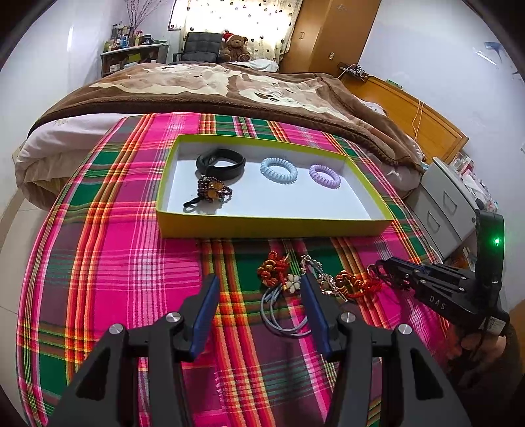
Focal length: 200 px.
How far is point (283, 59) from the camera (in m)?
1.892
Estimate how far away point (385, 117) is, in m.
0.828
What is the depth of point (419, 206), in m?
0.788
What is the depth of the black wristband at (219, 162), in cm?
25.1
